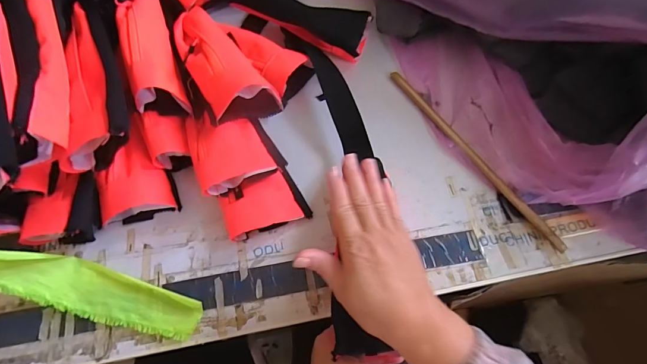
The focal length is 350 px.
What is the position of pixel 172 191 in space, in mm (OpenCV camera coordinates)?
(-201, 13, 468)

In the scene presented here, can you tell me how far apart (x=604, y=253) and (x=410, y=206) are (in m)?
0.246

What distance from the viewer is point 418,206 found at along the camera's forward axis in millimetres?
475

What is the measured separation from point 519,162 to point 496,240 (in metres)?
0.108

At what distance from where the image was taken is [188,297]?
0.412 m

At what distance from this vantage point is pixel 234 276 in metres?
0.429

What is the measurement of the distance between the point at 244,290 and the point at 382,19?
0.449m

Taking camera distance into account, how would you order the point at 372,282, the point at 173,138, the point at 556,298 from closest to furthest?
the point at 372,282 → the point at 173,138 → the point at 556,298

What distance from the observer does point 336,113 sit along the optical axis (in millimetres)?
486

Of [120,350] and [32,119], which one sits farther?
[120,350]

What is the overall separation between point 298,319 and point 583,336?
39.03 inches

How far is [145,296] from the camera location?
41.3cm

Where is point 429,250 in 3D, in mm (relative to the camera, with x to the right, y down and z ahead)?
(133, 86, 443)

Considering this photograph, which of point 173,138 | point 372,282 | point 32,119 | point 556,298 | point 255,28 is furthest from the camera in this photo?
point 556,298

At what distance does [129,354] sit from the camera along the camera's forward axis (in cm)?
39.3

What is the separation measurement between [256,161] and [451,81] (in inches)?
12.76

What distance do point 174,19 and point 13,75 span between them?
0.741 feet

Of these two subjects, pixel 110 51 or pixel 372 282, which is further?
pixel 110 51

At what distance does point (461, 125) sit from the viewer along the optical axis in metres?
0.519

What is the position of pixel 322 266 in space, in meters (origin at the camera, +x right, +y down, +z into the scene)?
(-0.001, 0.075, 0.315)

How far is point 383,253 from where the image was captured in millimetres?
307

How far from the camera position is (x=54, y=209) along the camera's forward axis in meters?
0.419
